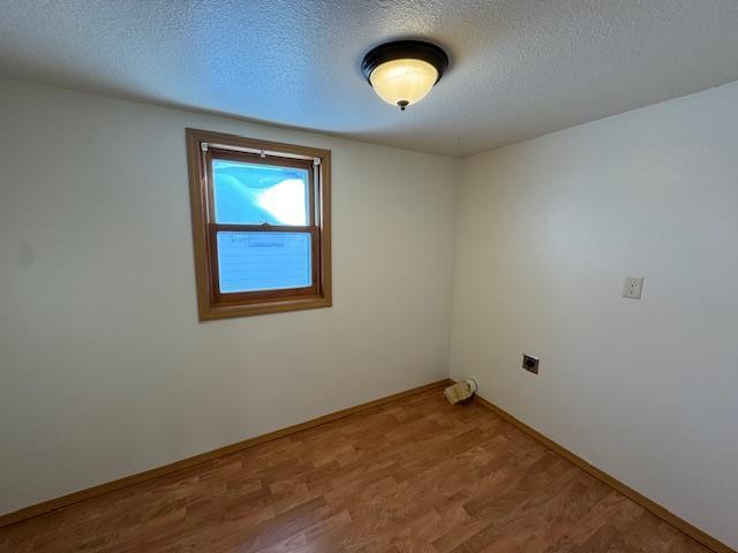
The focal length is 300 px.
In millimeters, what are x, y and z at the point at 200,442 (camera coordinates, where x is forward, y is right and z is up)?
(1932, -1087, -1072)

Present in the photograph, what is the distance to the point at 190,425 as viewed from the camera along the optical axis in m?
1.90

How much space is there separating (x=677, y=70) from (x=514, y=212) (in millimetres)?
1115

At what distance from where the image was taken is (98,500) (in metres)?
1.66

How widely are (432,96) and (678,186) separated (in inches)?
50.8

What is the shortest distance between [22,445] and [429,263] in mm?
2756

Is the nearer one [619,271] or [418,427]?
[619,271]

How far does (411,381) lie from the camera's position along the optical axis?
277 cm

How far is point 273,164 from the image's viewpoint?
2033 mm

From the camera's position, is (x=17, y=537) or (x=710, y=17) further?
(x=17, y=537)

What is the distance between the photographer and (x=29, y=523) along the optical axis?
152 centimetres

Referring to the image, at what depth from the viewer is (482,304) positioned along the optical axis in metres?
2.59

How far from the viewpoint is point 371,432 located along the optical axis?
2.26m

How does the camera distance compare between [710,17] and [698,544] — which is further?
[698,544]

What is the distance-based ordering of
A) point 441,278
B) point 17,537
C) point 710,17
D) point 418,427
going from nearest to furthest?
point 710,17 → point 17,537 → point 418,427 → point 441,278

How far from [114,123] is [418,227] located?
205 centimetres

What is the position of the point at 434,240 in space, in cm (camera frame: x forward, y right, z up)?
(269, 58, 33)

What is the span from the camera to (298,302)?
2145mm

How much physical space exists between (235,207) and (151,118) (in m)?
0.61

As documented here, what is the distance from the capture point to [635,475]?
5.55 feet

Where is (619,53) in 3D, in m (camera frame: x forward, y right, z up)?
(1.13, 0.95, 0.84)

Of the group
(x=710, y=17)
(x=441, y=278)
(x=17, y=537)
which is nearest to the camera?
(x=710, y=17)

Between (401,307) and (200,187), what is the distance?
5.65ft
